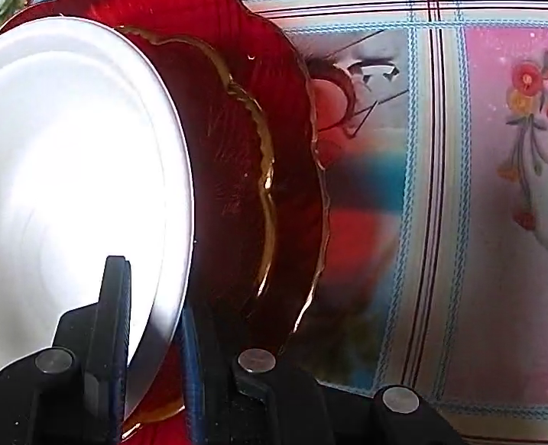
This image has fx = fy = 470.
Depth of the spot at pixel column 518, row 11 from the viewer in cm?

About 14.9cm

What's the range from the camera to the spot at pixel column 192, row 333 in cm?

About 9.0cm

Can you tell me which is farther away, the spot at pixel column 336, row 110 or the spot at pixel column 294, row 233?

The spot at pixel column 336, row 110

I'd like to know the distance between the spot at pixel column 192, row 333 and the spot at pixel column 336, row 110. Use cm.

About 10.5cm

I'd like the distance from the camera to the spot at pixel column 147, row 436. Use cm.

About 11.6cm

